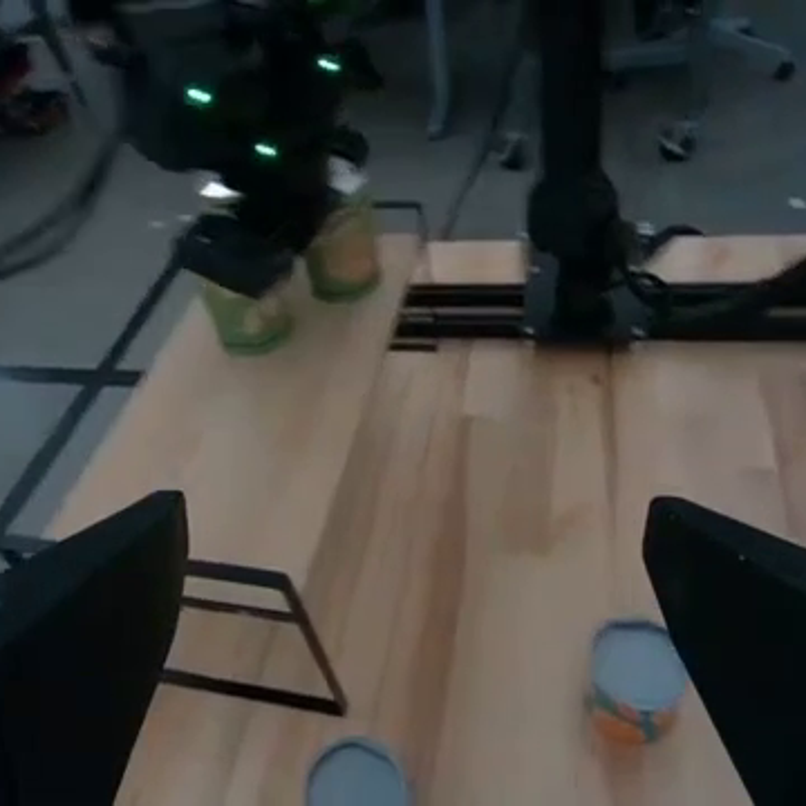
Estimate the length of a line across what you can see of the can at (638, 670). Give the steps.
Real size: about 8.0 cm
Edges: (631, 744), (643, 622)
Size in the image = sqrt((643 - 631)^2 + (744 - 622)^2) = 123 px
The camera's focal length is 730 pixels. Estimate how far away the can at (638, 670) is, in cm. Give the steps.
Distance = focal length * real size / size in the image = 730 * 8.0 / 123 = 47.5 cm
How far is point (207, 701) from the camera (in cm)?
55.6
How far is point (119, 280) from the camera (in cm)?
267.9
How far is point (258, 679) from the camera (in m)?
0.56
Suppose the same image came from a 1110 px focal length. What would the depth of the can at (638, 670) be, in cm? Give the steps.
Distance = focal length * real size / size in the image = 1110 * 8.0 / 123 = 72.2 cm
